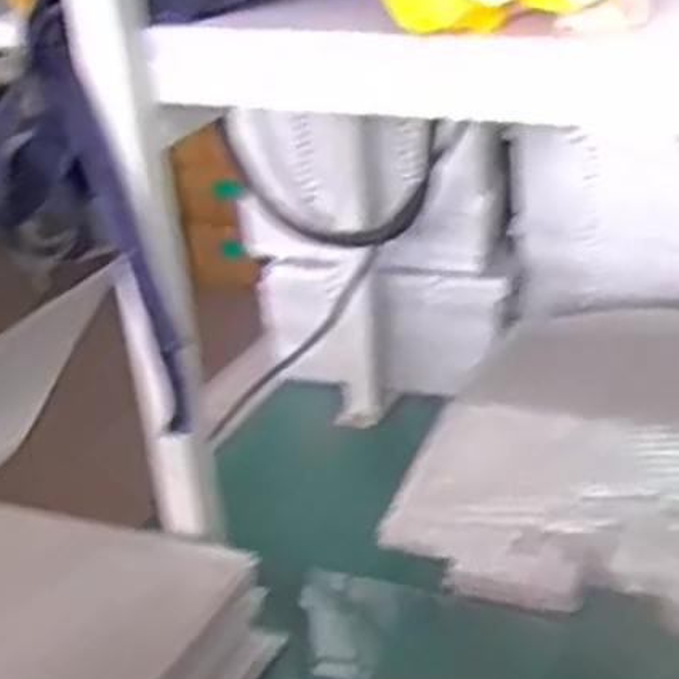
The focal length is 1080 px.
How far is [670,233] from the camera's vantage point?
1035mm

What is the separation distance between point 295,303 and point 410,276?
147mm

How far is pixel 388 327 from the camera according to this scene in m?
1.094

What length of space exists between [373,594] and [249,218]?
494 mm

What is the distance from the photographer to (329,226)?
1106 millimetres

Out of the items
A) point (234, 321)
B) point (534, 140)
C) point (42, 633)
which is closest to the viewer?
point (42, 633)

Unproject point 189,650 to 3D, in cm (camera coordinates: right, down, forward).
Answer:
(-10.1, 21.1, 73.0)

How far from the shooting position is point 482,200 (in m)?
1.026

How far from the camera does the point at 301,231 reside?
1.113 m

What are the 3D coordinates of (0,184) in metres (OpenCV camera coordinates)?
(-0.242, -0.110, 0.792)

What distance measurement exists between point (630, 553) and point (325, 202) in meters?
0.506

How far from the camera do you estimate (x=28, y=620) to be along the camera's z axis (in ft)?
2.541

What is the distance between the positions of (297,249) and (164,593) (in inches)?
17.35

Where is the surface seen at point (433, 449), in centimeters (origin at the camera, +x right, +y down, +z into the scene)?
(7.2, 8.4, 82.2)

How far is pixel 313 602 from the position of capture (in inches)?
51.88

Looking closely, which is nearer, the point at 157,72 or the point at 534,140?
the point at 157,72

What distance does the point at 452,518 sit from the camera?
80.0cm

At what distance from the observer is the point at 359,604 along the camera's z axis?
132.1cm

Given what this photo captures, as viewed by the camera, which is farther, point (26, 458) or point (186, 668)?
point (26, 458)

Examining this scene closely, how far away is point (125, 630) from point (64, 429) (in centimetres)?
21.4

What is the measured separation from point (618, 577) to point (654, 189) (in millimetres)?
443

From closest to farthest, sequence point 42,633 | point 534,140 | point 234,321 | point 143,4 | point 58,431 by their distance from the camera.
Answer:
point 143,4 → point 42,633 → point 58,431 → point 534,140 → point 234,321

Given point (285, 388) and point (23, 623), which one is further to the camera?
point (285, 388)
